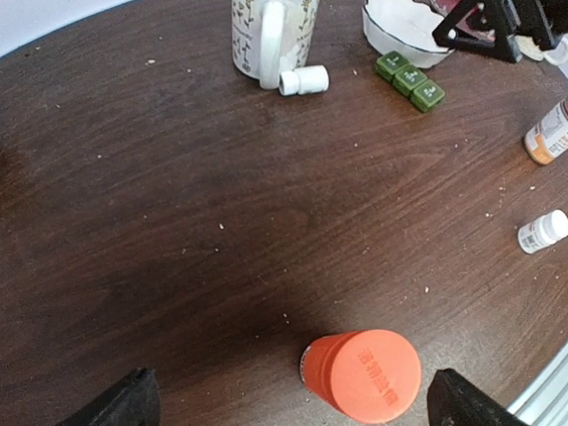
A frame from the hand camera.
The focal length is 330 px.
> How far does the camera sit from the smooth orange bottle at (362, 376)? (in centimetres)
Depth: 15.1 cm.
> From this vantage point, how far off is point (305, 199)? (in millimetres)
307 mm.
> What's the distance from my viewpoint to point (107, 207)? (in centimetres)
About 28.5 cm.
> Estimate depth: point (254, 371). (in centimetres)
I'd say 24.4 cm.
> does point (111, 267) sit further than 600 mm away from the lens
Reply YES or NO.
NO
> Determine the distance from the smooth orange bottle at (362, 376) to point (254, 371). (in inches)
They're about 4.7 in apart.
